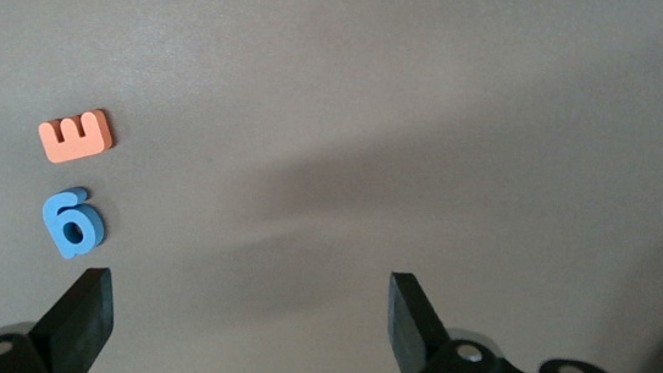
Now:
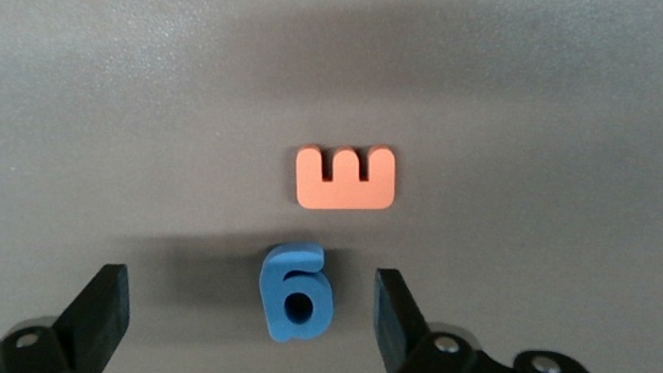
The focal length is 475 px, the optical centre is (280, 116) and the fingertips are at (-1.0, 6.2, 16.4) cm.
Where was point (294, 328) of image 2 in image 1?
[75, 247]
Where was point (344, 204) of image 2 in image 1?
[76, 155]
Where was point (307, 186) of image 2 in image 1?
[50, 148]
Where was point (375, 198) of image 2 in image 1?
[93, 147]
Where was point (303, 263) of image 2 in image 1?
[65, 201]
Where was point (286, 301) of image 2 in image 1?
[63, 229]
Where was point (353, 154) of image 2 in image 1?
[70, 120]
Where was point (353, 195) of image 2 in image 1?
[79, 147]
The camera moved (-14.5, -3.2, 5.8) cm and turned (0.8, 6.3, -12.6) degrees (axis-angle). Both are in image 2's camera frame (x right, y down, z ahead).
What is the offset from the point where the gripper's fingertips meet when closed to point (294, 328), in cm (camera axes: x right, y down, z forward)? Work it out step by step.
Match in image 1: (75, 247)
Lens distortion: small
Corrected for the turn = (75, 247) rotated by (-0.8, -6.3, 12.6) degrees = (-17, 205)
Disparity in x = -17 - 294 = -311 px
Pixels from centre = -17 - 280 = -297 px
Depth = (focal length × move right - pixels from centre × move ahead) / disparity = (475 × (-14.5) - (-297) × 5.8) / (-311) = (-6887.5 - (-1722.6)) / (-311) = -5164.9 / (-311) = 16.6 cm
Right of the camera = (x - centre x) × depth / focal length = (294 - 280) × 16.6 / 475 = 0.5 cm
Down from the camera = (y - centre y) × depth / focal length = (328 - 116) × 16.6 / 475 = 7.4 cm
Offset = (right, down, depth) - fingertips = (0.5, 7.4, 16.6) - (-1.0, 6.2, 16.4) = (1.5, 1.2, 0.2) cm
Between the fingers? maybe
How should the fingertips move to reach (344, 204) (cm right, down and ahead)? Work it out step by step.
Match in image 1: (76, 155)
Lens distortion: small
Corrected for the turn = (76, 155) rotated by (-0.8, -6.3, 12.6) degrees = (6, 110)
Disparity in x = 6 - 344 = -338 px
Pixels from centre = 6 - 280 = -274 px
Depth = (focal length × move right - pixels from centre × move ahead) / disparity = (475 × (-14.5) - (-274) × 5.8) / (-338) = (-6887.5 - (-1589.2)) / (-338) = -5298.3 / (-338) = 15.7 cm
Right of the camera = (x - centre x) × depth / focal length = (344 - 280) × 15.7 / 475 = 2.1 cm
Down from the camera = (y - centre y) × depth / focal length = (204 - 116) × 15.7 / 475 = 2.9 cm
Offset = (right, down, depth) - fingertips = (2.1, 2.9, 15.7) - (-1.0, 6.2, 16.4) = (3.1, -3.3, -0.7) cm
Between the fingers? no
